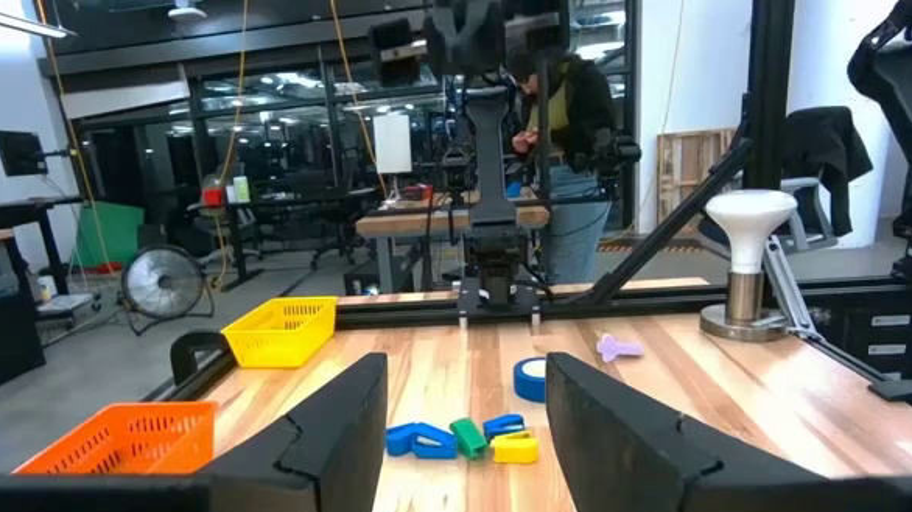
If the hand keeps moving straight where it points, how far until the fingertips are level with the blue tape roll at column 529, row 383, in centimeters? Roughly 36.4 centimeters
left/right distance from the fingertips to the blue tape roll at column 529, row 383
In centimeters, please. 10.0 centimeters to the right
